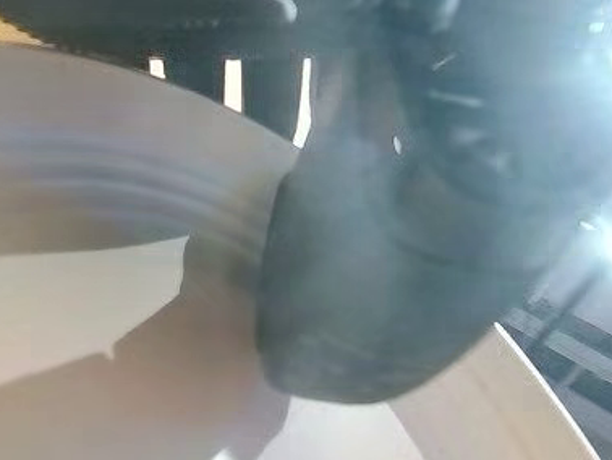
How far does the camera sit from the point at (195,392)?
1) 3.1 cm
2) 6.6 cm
2
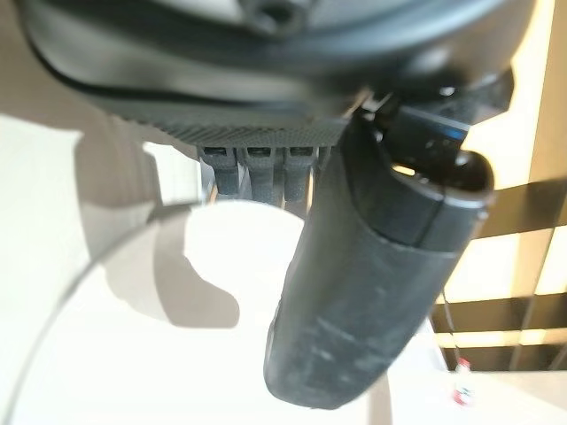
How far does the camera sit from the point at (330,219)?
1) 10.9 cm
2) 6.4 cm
2
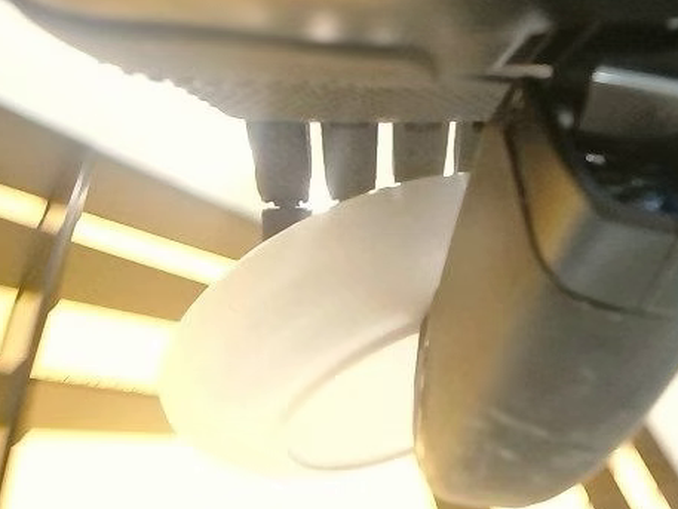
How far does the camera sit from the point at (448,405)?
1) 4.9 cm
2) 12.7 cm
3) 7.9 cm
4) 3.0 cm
3
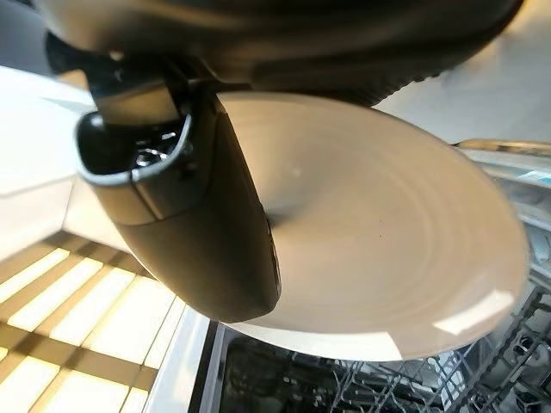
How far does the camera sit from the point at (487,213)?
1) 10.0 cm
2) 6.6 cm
1
